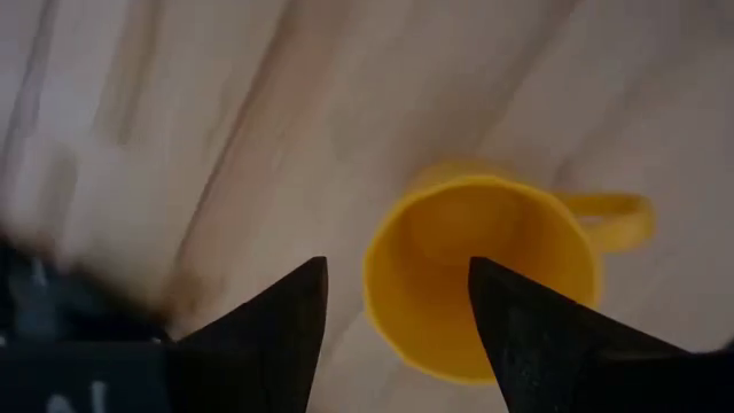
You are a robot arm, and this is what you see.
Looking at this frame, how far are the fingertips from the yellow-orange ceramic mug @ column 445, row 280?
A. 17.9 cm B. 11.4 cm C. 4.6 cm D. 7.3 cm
B
